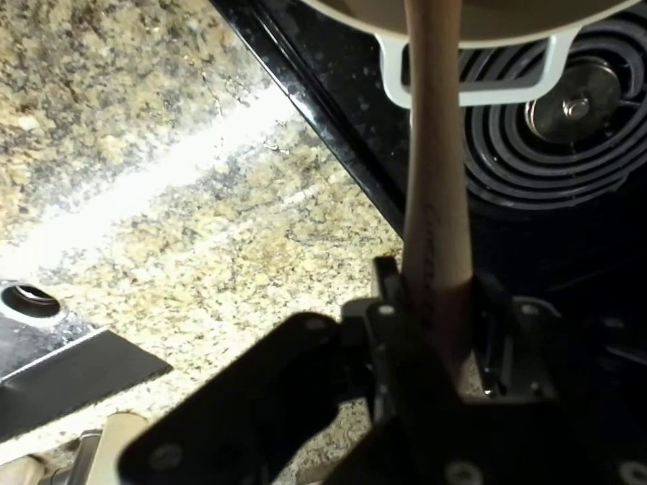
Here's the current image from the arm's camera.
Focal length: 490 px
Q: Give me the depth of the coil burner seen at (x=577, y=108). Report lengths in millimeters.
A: 336 millimeters
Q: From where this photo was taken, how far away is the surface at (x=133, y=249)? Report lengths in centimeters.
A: 52.5 centimeters
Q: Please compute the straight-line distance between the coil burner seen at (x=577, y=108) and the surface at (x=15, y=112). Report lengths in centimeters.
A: 43.2 centimeters
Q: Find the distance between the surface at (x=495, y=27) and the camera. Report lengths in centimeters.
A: 20.4 centimeters
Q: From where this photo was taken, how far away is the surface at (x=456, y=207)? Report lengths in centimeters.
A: 14.9 centimeters
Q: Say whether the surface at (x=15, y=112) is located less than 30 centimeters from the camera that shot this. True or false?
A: false
